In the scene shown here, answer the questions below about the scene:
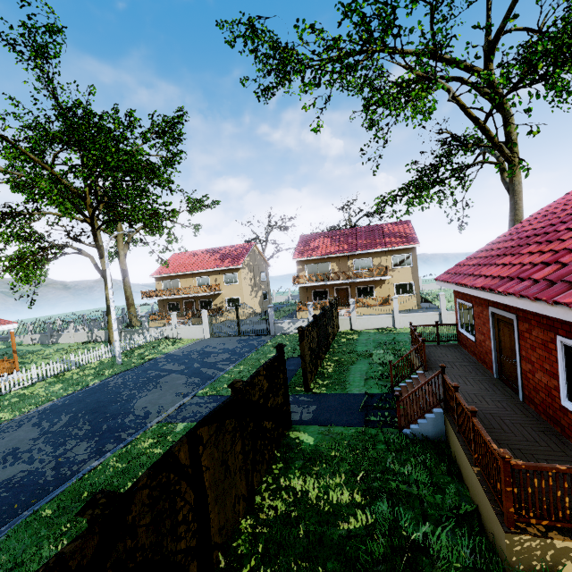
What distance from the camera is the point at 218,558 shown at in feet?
15.5

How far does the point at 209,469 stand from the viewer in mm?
4711

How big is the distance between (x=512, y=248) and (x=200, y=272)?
110 feet

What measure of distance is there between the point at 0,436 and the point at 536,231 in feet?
65.8

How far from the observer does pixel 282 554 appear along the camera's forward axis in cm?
468

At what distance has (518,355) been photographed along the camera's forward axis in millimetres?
7316

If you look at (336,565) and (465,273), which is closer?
(336,565)

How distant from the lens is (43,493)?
7254 millimetres

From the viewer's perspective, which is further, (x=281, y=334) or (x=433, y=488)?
(x=281, y=334)

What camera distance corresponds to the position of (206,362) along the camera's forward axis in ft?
58.3

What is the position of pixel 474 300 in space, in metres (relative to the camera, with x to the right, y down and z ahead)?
(6.79, 0.53, 10.33)

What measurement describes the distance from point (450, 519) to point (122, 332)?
3038 cm

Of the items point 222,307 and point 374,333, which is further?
point 222,307

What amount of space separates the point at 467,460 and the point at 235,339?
20034 mm

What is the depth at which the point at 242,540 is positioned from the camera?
5164 millimetres

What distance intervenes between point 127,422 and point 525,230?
52.7ft

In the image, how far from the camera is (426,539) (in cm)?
479

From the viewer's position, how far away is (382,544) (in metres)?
4.75

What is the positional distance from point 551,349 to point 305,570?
6.28 metres

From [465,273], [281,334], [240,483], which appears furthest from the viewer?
[281,334]

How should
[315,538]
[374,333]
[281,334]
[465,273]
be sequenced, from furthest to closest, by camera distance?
[281,334], [374,333], [465,273], [315,538]

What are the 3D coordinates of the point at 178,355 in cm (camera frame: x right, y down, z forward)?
(-768, 494, 2039)

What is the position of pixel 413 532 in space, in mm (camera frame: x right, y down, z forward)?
(2176, 4207, 4887)
